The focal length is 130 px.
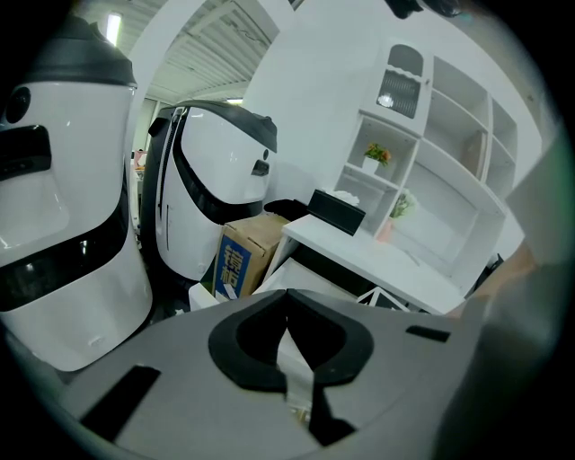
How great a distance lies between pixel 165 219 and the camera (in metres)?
0.47

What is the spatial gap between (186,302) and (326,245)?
2.611 feet

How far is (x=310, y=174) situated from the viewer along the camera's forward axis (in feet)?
2.77

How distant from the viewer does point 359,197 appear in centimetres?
74.0

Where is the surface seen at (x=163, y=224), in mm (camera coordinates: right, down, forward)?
(-544, -12, 479)

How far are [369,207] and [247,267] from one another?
745 millimetres

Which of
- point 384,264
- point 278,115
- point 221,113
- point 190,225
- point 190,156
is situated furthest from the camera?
point 278,115

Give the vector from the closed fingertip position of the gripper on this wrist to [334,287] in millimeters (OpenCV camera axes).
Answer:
(129, 122, 245)

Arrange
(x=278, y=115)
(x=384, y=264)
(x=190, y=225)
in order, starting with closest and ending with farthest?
(x=384, y=264)
(x=190, y=225)
(x=278, y=115)

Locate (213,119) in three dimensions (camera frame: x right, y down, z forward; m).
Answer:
(-0.259, -0.380, 0.370)

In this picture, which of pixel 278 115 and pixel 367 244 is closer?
pixel 367 244

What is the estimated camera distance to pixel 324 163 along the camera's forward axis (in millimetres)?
793

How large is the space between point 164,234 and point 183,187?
10.00 inches

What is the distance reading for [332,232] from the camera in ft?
1.35

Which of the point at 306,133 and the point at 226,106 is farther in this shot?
the point at 306,133

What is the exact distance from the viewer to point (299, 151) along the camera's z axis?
32.98 inches

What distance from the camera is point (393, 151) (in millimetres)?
579

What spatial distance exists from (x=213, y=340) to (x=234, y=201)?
0.55 meters

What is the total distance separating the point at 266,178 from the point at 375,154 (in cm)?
55.2

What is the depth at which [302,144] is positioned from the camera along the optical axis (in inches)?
32.24

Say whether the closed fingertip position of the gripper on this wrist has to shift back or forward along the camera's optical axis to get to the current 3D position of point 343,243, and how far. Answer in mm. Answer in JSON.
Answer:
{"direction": "forward", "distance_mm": 235}

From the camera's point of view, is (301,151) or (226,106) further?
(301,151)

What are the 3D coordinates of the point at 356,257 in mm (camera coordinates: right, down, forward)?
(163, 72, 293)

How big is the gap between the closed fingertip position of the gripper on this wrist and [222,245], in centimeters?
32.0

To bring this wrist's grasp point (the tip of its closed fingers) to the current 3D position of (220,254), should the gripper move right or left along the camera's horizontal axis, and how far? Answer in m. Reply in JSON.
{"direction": "left", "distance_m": 0.206}

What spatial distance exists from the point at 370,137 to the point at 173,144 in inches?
36.64

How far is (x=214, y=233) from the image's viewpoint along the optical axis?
515 millimetres
